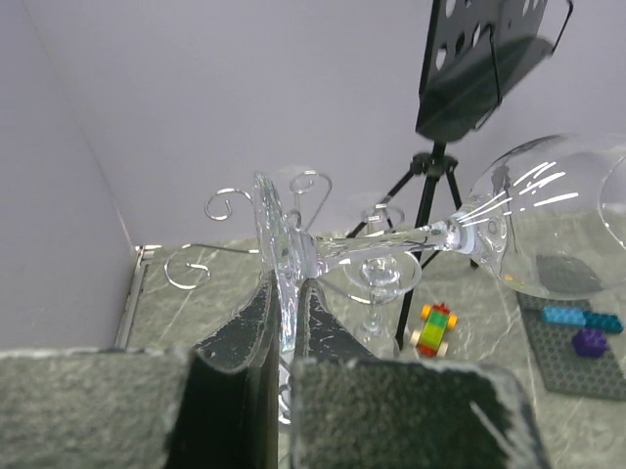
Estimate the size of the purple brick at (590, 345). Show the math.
Physical size ≈ 4.6 cm
Opposite edges: (590, 328), (590, 357)
Size in pixels = 357 - 328 = 29 px
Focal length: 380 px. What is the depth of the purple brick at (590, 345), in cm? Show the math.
Distance = focal length · physical size / size in pixels = 380 · 4.6 / 29 = 60.3 cm
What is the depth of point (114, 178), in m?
0.762
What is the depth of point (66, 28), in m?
0.578
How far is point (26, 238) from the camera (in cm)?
49.9
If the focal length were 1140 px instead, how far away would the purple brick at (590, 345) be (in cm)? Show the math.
Distance = focal length · physical size / size in pixels = 1140 · 4.6 / 29 = 180.8 cm
